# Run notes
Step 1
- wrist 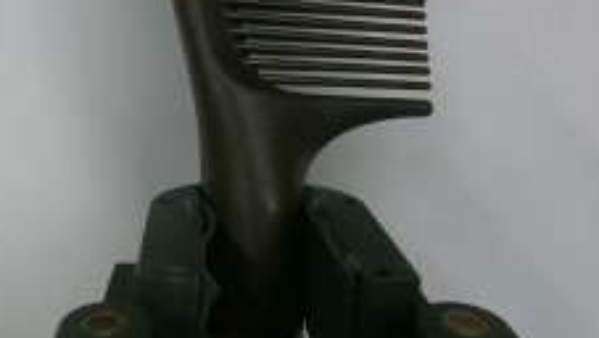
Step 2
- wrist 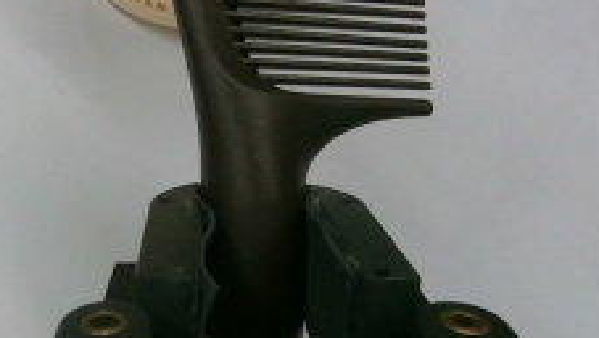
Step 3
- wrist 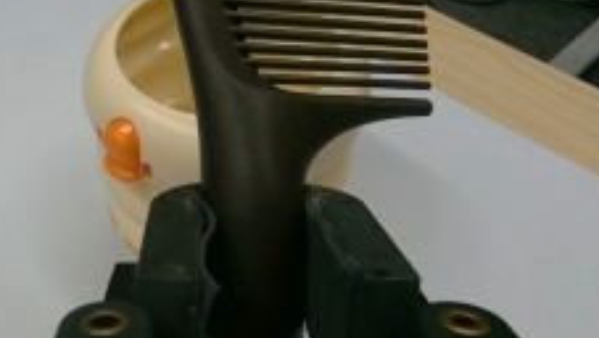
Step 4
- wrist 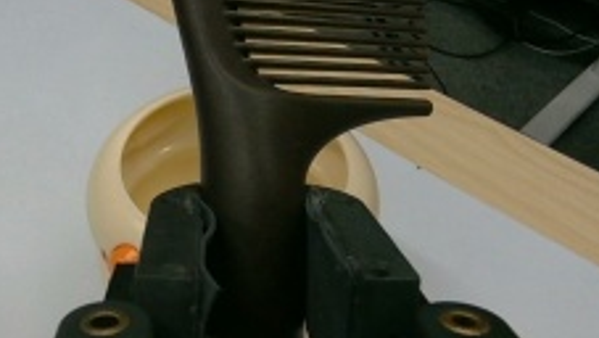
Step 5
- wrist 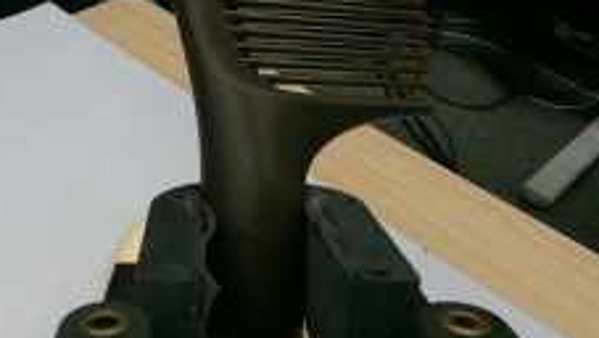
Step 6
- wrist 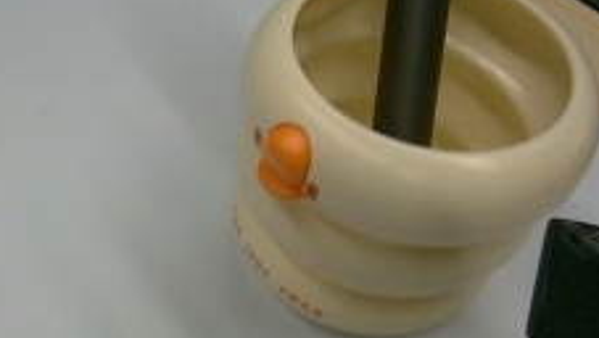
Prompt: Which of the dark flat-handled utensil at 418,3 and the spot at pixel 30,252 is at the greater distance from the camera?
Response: Of the dark flat-handled utensil at 418,3 and the spot at pixel 30,252, the camera is farther from the spot at pixel 30,252.

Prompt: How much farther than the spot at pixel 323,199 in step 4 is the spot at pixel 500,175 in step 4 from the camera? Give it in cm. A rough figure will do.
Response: The camera's distance to the spot at pixel 500,175 in step 4 is greater than its distance to the spot at pixel 323,199 in step 4 by 28 centimetres.

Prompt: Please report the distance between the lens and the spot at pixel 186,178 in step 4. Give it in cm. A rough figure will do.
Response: Relative to the camera, the spot at pixel 186,178 in step 4 sits at a depth of 25 centimetres.

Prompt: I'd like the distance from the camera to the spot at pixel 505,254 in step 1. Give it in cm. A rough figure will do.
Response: The distance between the camera and the spot at pixel 505,254 in step 1 comes out to 16 centimetres.

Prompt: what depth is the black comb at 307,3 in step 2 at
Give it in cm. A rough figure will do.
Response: The camera is separated from the black comb at 307,3 in step 2 by 9 centimetres.

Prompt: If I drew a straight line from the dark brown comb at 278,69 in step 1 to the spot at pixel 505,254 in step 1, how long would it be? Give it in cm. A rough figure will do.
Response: In the real scene, the dark brown comb at 278,69 in step 1 and the spot at pixel 505,254 in step 1 are separated by 10 centimetres, point to point.

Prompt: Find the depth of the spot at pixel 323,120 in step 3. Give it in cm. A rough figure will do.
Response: The scene depth at the spot at pixel 323,120 in step 3 is 9 centimetres.

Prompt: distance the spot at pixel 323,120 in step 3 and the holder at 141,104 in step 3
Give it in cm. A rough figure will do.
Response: The spot at pixel 323,120 in step 3 and the holder at 141,104 in step 3 are 10 centimetres apart.

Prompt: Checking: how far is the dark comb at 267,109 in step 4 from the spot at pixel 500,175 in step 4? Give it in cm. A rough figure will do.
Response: The estimated distance from the spot at pixel 500,175 in step 4 to the dark comb at 267,109 in step 4 is 32 centimetres.

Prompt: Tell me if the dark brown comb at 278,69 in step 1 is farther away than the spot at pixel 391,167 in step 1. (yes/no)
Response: No

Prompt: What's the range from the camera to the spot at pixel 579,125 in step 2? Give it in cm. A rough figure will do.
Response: The spot at pixel 579,125 in step 2 appears at a camera distance of 25 centimetres.

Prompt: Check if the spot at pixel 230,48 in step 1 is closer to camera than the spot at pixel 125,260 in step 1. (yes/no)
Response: Yes

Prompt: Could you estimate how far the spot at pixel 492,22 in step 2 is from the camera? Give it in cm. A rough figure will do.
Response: The z-distance from the camera to the spot at pixel 492,22 in step 2 is 27 centimetres.

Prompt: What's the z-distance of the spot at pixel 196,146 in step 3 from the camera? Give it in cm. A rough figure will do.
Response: In camera coordinates, the spot at pixel 196,146 in step 3 has a depth of 17 centimetres.

